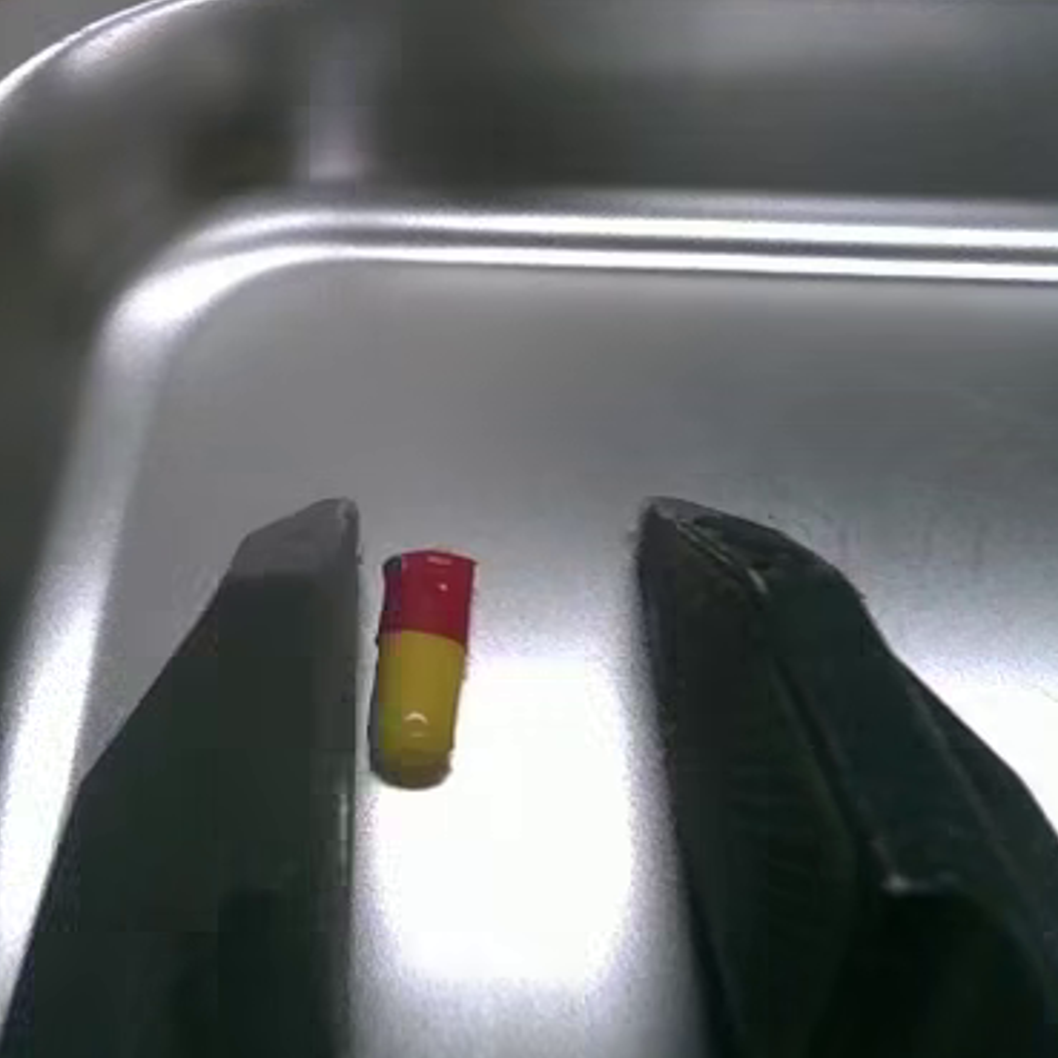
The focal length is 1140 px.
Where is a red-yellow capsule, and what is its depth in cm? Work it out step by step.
Position in the image: (422, 629)
Edges: (408, 784), (431, 553)
Size in the image = √((431 - 408)² + (784 - 553)²) = 232 px
Real size ≈ 1.9 cm
Distance from the camera = focal length · real size / size in the image = 1140 · 1.9 / 232 = 9.3 cm
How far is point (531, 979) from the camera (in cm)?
8.6
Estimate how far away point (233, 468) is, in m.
0.113
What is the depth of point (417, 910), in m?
0.090
